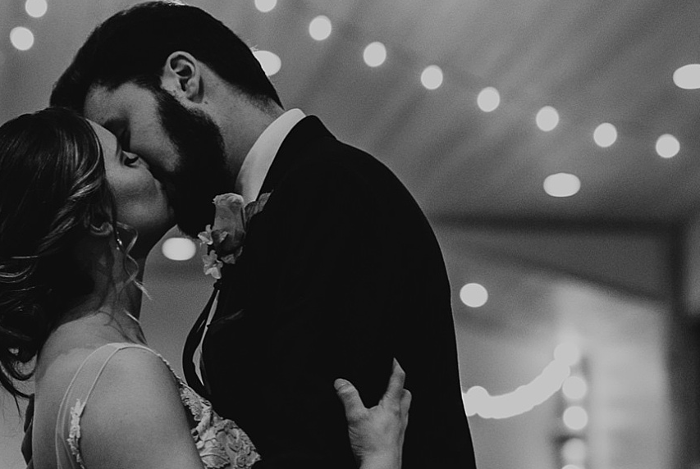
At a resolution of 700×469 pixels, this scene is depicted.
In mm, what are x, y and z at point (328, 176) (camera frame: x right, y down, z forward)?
(-19, -51, 1568)

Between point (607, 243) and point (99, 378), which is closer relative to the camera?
point (99, 378)

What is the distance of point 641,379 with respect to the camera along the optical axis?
38.6 feet

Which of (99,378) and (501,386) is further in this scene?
(501,386)

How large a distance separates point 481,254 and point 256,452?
956cm

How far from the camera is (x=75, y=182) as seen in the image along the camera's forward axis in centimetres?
164

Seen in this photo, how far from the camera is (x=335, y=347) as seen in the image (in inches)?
59.2

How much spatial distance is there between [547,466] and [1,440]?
12.1 ft

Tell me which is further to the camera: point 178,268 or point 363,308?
point 178,268

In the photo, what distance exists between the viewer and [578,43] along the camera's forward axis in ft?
24.3

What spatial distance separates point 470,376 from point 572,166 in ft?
8.36

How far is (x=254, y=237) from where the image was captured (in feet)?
5.19

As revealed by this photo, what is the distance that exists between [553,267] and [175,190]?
9.54 metres

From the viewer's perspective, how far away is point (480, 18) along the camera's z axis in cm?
705

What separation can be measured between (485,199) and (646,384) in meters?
2.00

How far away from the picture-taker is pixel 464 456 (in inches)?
62.7

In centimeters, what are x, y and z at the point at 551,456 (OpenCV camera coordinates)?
(133, 147, 1197)

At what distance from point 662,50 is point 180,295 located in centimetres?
494

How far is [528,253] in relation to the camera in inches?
439

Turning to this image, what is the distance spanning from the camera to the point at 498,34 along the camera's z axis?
284 inches

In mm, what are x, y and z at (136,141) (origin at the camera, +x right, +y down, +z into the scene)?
(-206, -90, 1702)
